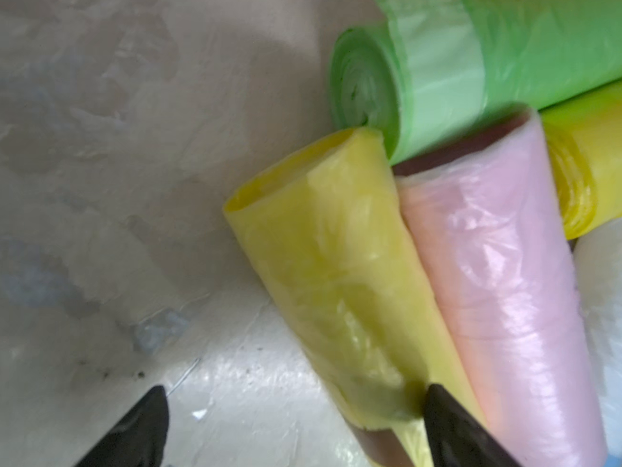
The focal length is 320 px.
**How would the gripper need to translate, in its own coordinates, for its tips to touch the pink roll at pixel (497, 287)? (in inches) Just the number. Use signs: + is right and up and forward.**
2.4, 1.1, 0.6

